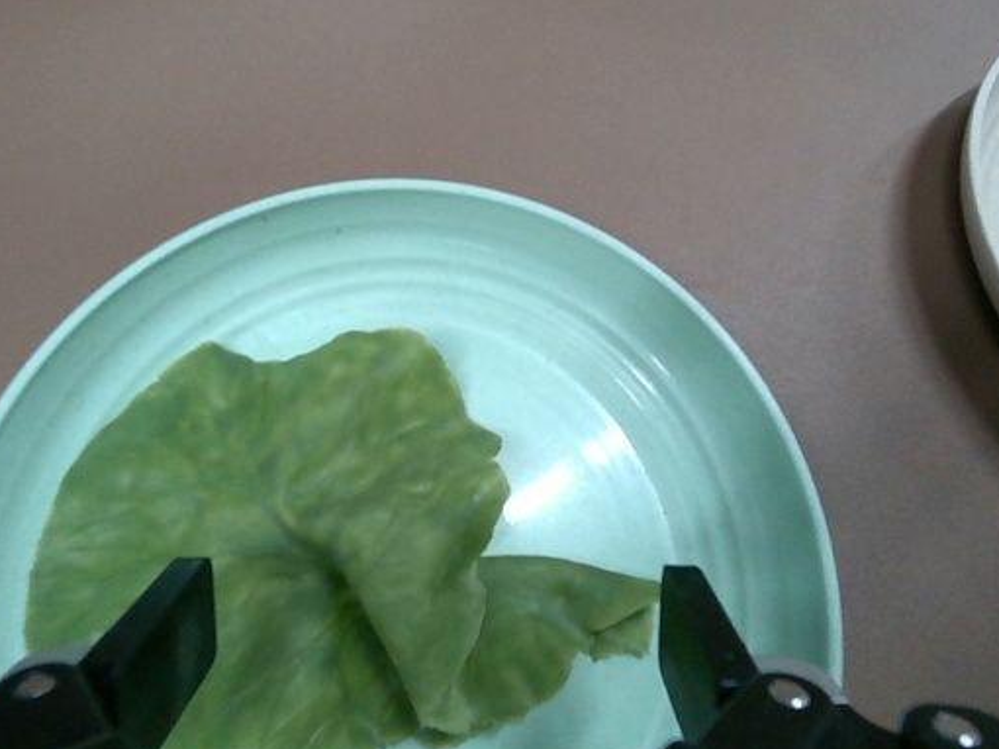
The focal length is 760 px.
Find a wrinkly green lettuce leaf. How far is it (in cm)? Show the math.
Location: (333, 477)
Edges: (180, 720), (487, 432)
Size in pixels = √((487 − 180)² + (720 − 432)²) = 421 px
Physical size ≈ 9.2 cm
Distance = focal length × physical size ÷ size in pixels = 760 × 9.2 ÷ 421 = 16.6 cm
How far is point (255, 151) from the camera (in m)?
0.237
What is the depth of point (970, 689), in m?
0.191
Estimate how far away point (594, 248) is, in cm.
20.3
